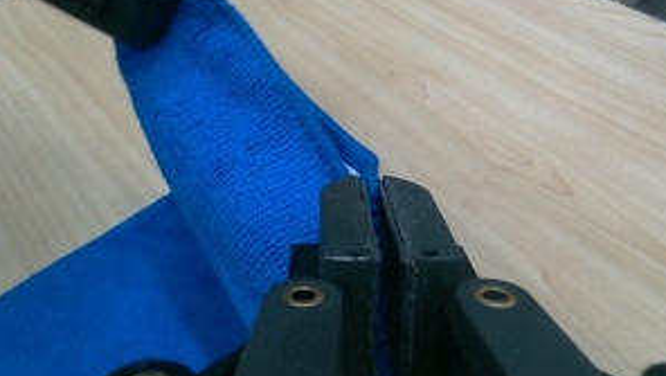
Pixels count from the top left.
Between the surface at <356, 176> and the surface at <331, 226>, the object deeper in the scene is the surface at <356, 176>.
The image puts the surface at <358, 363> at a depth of 0.076 m.
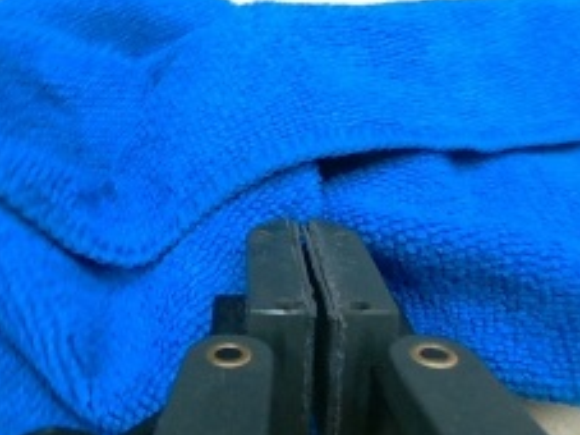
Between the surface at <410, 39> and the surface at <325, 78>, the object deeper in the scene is the surface at <410, 39>.
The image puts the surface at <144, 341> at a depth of 0.087 m.
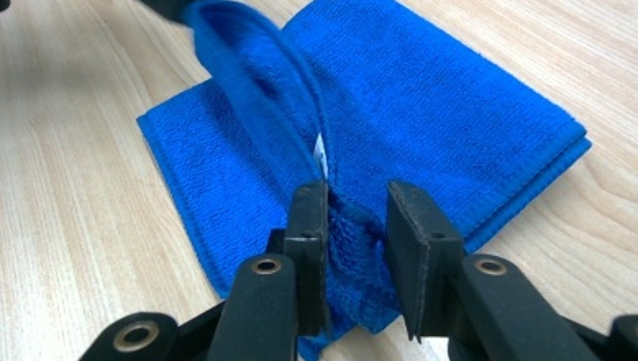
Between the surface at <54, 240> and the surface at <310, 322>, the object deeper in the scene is the surface at <54, 240>.
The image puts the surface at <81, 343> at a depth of 0.135 m.
